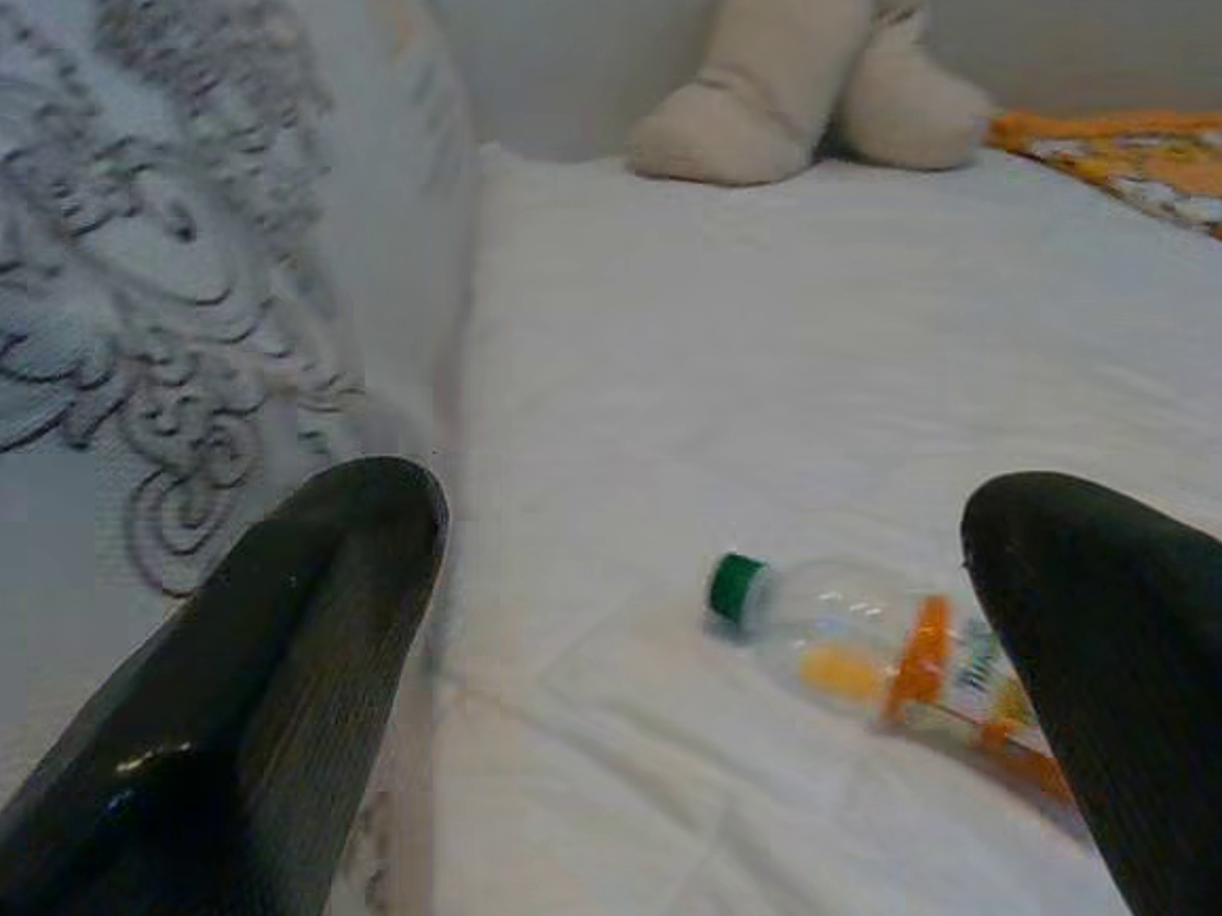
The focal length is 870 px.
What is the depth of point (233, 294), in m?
0.226
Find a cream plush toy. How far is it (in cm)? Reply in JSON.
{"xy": [769, 91], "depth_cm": 105.8}
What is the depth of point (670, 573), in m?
0.440
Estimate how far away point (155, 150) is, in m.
0.223
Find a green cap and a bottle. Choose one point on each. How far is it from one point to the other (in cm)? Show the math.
Green cap: pixel (735, 568), depth ≈ 38.8 cm
Bottle: pixel (838, 632), depth ≈ 38.5 cm
Gap across the image ≈ 5.3 cm
Depth gap = 38.8 − 38.5 = 0.3 cm
Straight-line distance = √(gap across the image² + depth gap²) = √(5.3² + 0.3²) = 5.3 cm
